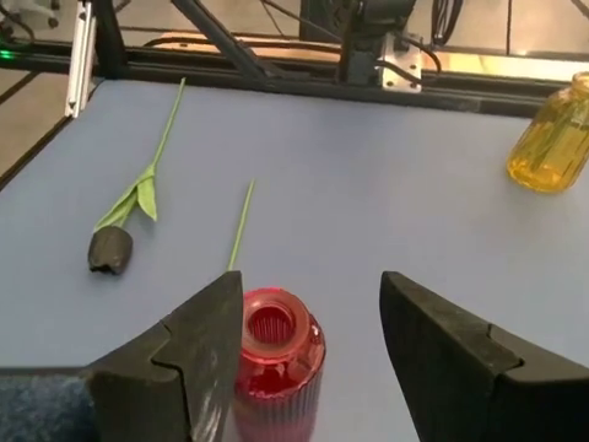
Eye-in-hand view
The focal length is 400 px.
Q: the depth at point (160, 251) in cm?
A: 35.9 cm.
Q: Report the depth value at point (70, 274). (Unit: cm)
A: 34.0 cm.
Q: How far is point (160, 251) from point (323, 345) in cm?
A: 22.6 cm.
Q: please estimate depth for point (323, 345)
(Unit: cm)
A: 18.1 cm.
Q: If you stretched a string from point (441, 332) straight to point (192, 181), how long would it be in cm?
A: 38.4 cm.
Q: Is point (273, 181) further away from the camera than point (441, 332)?
A: Yes.
Q: how far behind point (335, 296), depth-wise, is point (192, 181) in cm?
A: 9.7 cm.
